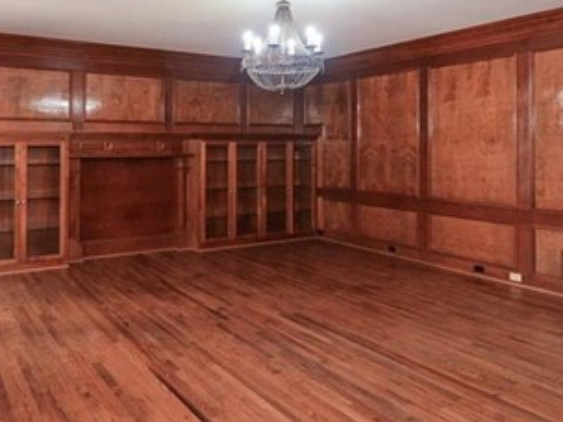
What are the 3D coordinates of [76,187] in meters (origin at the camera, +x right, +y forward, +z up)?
(-2.41, 6.26, 0.28)

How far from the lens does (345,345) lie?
3929 mm

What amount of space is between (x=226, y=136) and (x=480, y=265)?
3487mm

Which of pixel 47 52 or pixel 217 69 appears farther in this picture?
pixel 217 69

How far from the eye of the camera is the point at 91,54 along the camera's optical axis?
6.24m

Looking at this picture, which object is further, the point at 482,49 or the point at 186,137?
the point at 186,137

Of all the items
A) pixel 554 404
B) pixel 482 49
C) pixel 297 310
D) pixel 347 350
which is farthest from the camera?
pixel 482 49

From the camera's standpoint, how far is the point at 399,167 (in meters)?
6.87

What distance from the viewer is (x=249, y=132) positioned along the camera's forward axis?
766cm

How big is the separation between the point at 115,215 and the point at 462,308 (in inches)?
167

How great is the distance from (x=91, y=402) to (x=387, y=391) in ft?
5.40

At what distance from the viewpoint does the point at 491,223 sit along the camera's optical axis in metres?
5.86

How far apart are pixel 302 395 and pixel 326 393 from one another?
140mm

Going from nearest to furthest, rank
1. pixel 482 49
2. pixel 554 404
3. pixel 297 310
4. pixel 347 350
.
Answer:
pixel 554 404 → pixel 347 350 → pixel 297 310 → pixel 482 49

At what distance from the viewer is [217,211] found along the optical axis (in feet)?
24.3

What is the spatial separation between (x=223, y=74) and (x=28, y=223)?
124 inches

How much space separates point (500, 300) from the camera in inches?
201

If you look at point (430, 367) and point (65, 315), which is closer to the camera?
point (430, 367)

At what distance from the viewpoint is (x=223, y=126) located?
7482 mm

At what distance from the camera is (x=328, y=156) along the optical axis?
800cm

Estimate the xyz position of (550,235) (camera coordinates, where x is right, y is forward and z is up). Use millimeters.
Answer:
(2530, 5398, -214)

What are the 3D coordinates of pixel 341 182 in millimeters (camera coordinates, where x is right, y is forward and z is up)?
(828, 7783, 428)

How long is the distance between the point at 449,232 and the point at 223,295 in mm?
2752
